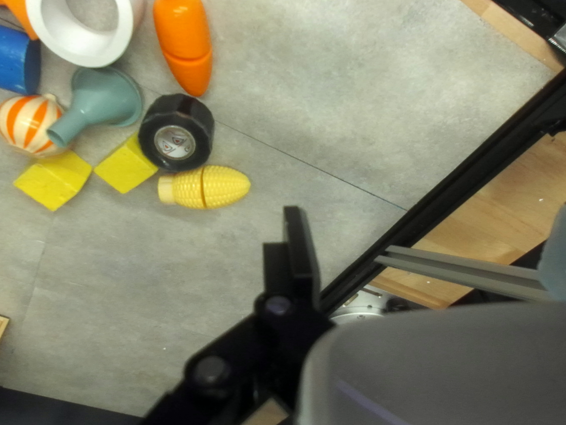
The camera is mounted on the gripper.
Query: How far does the spot at pixel 478,20 lie from the point of view of this shot?
Result: 30.4 centimetres
Query: If I'm looking through this camera, how far away is the black tape roll at 158,119?
Result: 32.0 centimetres
Query: Tell me the distance between the camera and the spot at pixel 23,70.
Result: 29.6 centimetres
Query: what is distance of the spot at pixel 93,356 to the camera
Result: 63.8 centimetres
Query: For this image, determine the depth of the spot at pixel 324,310.
Result: 53.5 centimetres
